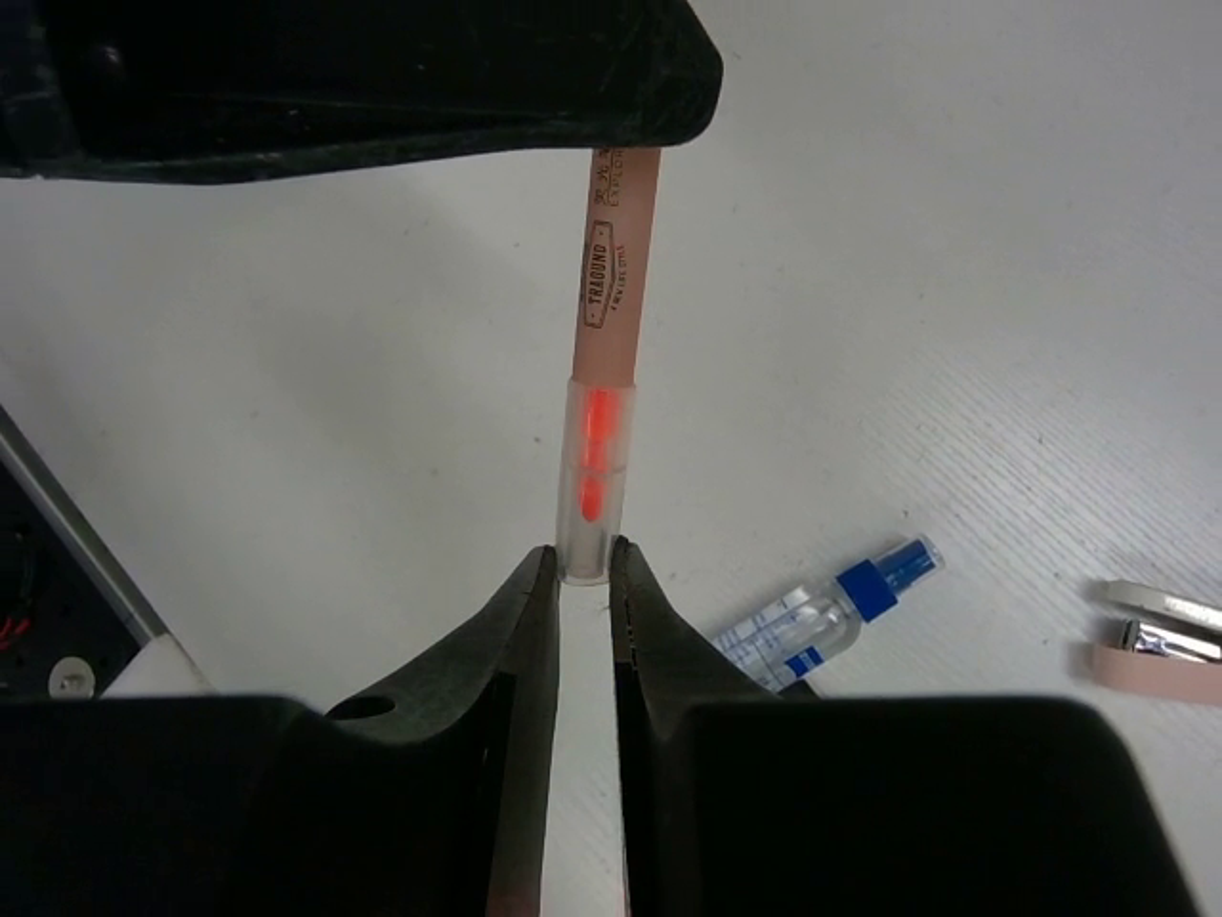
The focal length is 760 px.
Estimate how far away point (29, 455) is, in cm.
44.0
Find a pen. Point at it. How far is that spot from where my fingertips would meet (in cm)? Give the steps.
Where the fingertips would meet: at (588, 561), depth ≈ 14.9 cm
Pen: at (617, 211), depth ≈ 12.0 cm
Ahead = object depth - fingertip depth = 12.0 - 14.9 = -2.9 cm
Right of the fingertips ≈ 0.6 cm
Down from the fingertips ≈ -5.9 cm
Total distance = √(ahead² + right² + down²) = √((-2.9)² + 0.6² + (-5.9)²) = 6.6 cm
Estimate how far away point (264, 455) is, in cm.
40.4
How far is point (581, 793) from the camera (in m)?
0.34
